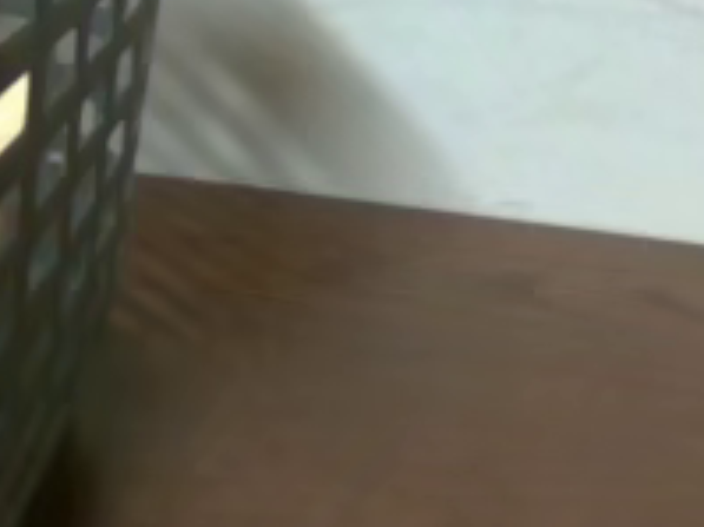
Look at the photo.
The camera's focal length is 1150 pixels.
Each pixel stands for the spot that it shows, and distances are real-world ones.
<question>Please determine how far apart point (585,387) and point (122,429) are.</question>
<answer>195mm</answer>
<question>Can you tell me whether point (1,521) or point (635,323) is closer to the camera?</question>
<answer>point (1,521)</answer>
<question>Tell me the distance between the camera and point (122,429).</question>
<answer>416mm</answer>
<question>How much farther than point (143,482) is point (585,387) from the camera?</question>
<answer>93mm</answer>
